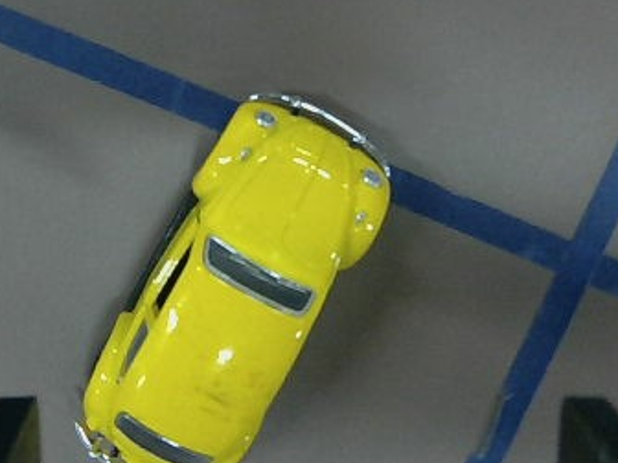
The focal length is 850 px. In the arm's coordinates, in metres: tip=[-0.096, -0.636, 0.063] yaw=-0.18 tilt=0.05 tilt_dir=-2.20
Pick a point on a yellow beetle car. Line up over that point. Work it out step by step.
Yellow beetle car: at (286, 208)
Going straight down, the gripper lands at: (283, 321)
Error right in the image ≈ 0.000 m
Error up in the image ≈ 0.027 m
Image right, in the arm's axes = (cos(yaw), sin(yaw)) = (cos(-0.18), sin(-0.18)) = (0.984, -0.179)
Image up, in the arm's axes = (-sin(yaw), cos(yaw)) = (0.179, 0.984)
Move = error right * image right + error up * image up = 0.000 * (0.984, -0.179) + 0.027 * (0.179, 0.984) = (0.005, 0.027) m
New position = tip + move = (-0.096, -0.636) + (0.005, 0.027) = (-0.091, -0.609) m
Distance to move = sqrt(0.005^2 + 0.027^2) = 0.027 m
Lined up before the move (within 0.02 m)? 0.027 >= 0.02, so no
